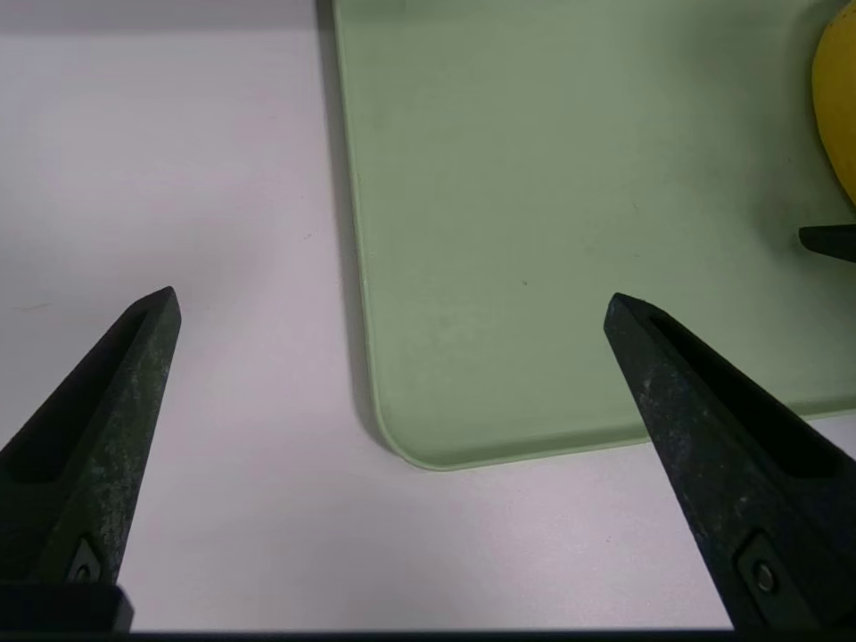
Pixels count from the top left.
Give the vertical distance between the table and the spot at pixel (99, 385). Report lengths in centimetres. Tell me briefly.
It's 18.1 cm up.
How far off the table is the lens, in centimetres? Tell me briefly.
It's 27.8 cm up.
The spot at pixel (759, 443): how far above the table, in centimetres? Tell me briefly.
Its height is 20.5 cm.
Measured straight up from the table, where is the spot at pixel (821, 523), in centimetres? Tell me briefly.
Its height is 21.7 cm.
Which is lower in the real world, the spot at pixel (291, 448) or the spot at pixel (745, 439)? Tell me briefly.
The spot at pixel (291, 448) is lower.
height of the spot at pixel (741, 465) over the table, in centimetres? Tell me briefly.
Its height is 20.6 cm.
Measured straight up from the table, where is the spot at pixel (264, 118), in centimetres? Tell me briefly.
It's 0.0 cm up.
